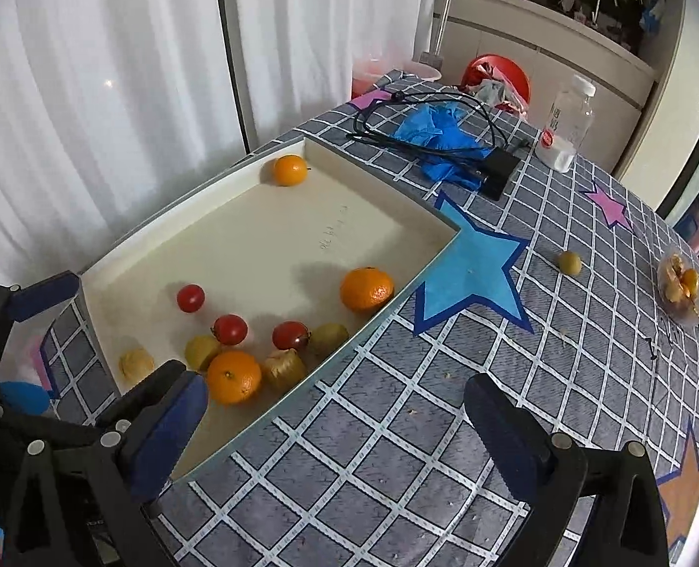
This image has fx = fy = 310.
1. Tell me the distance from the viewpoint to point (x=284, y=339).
Approx. 20.3 centimeters.
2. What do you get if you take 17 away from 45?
It's 28.
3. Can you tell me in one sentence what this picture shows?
Black robot grippers reach over a table with a grid-and-star patterned cover, where a shallow tray holds oranges, small red fruits and some yellowish-green ones.
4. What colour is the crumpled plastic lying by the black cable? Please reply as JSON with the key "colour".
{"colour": "blue"}
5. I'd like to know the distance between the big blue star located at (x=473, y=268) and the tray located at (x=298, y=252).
Approx. 15.9 centimeters.
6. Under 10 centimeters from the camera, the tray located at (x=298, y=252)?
No.
